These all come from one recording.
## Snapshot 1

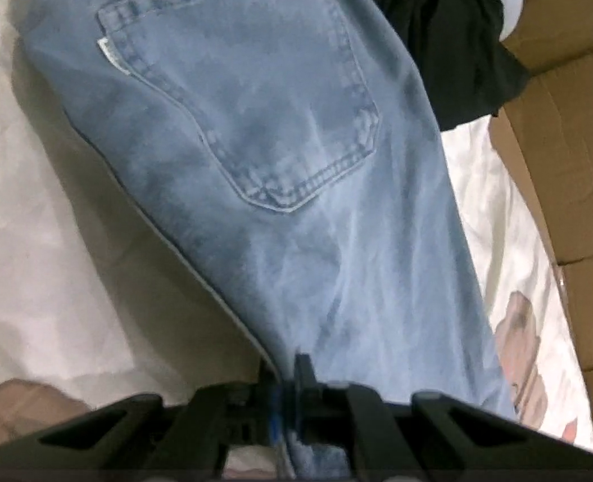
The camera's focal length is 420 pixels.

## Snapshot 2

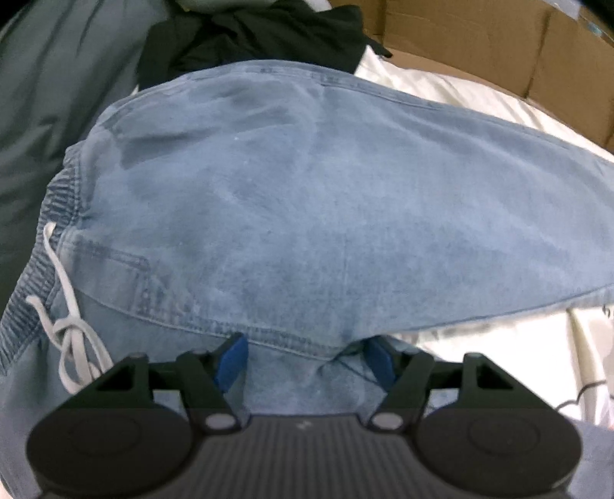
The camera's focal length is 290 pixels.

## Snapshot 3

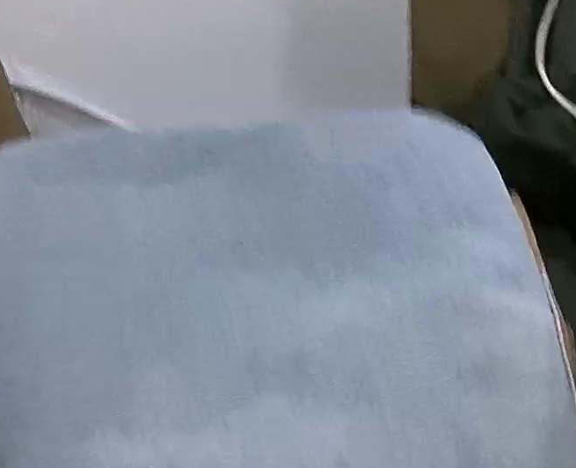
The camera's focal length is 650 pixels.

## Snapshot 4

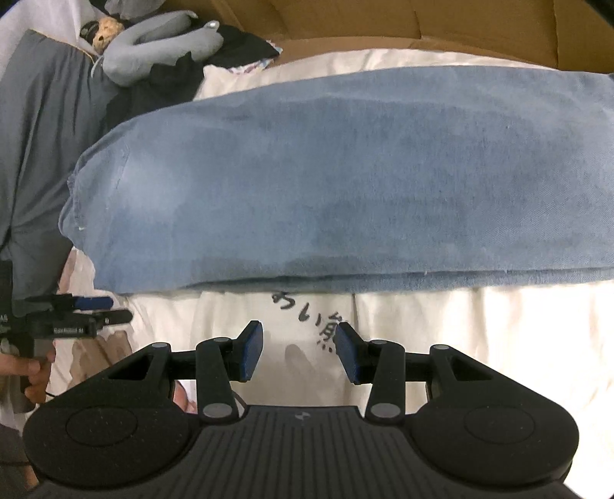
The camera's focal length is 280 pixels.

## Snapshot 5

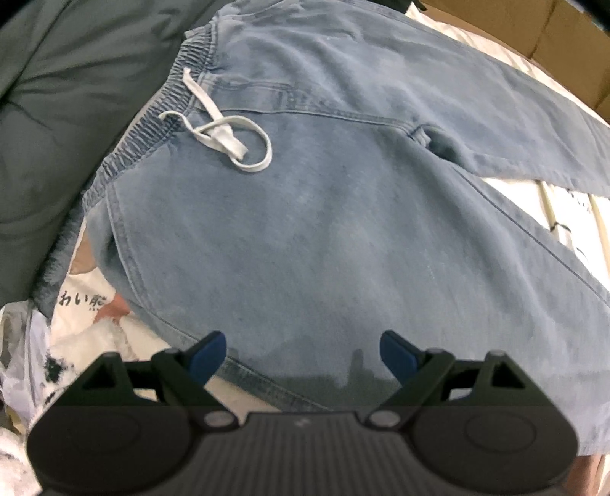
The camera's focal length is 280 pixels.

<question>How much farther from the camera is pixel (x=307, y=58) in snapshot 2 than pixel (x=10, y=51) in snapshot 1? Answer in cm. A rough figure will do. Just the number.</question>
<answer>7</answer>
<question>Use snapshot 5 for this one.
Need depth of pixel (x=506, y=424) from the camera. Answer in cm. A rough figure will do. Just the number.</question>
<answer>5</answer>
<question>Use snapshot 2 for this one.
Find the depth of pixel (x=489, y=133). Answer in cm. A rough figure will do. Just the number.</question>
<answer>24</answer>
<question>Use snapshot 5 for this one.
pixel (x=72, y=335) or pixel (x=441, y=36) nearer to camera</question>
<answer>pixel (x=72, y=335)</answer>
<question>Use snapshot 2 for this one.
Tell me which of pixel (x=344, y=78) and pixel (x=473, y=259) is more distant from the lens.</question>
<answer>pixel (x=344, y=78)</answer>
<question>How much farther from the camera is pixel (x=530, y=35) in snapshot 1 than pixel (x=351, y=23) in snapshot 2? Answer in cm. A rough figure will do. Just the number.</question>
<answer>28</answer>
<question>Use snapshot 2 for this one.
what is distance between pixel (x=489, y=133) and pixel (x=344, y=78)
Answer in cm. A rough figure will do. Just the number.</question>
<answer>17</answer>
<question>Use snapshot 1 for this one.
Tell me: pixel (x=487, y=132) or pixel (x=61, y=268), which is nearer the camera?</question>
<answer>pixel (x=61, y=268)</answer>
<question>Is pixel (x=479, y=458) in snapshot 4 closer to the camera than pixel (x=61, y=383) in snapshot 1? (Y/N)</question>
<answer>Y</answer>
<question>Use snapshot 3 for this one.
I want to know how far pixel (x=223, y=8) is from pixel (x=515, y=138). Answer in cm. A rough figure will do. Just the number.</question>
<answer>17</answer>
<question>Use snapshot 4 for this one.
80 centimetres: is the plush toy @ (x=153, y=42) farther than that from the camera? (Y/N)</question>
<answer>N</answer>
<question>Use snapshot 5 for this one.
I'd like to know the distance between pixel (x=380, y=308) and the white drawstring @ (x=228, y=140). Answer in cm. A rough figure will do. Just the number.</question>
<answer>21</answer>
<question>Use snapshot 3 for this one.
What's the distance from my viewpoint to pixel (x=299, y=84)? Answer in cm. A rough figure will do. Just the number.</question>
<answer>37</answer>
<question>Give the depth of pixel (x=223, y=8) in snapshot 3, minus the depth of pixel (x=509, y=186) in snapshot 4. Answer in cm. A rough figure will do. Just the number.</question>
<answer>19</answer>
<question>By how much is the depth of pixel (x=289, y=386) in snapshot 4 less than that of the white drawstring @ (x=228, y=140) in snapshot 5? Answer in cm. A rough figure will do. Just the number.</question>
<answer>9</answer>
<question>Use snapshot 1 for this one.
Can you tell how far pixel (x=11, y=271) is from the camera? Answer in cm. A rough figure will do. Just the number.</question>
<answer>19</answer>
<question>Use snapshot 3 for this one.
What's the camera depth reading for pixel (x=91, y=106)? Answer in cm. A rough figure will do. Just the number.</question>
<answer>37</answer>
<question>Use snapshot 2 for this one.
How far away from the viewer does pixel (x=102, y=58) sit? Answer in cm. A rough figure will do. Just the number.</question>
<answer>21</answer>
